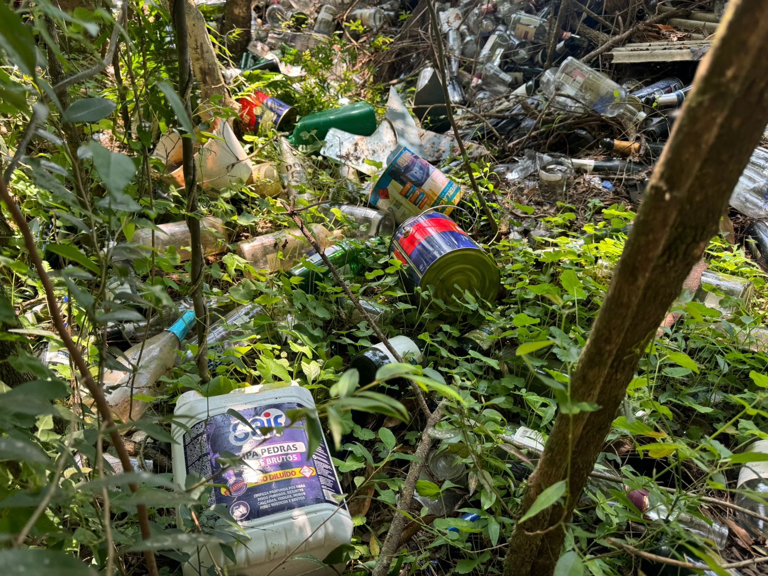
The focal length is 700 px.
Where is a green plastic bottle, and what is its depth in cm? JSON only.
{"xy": [335, 120], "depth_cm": 208.1}
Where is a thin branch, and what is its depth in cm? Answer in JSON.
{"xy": [355, 302], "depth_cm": 122.4}
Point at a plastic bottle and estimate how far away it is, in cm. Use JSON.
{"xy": [144, 370], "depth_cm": 125.4}
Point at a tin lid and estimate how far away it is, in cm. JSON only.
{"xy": [463, 275], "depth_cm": 143.4}
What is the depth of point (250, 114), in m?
2.065
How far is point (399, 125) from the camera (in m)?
2.088
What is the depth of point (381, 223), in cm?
172.8
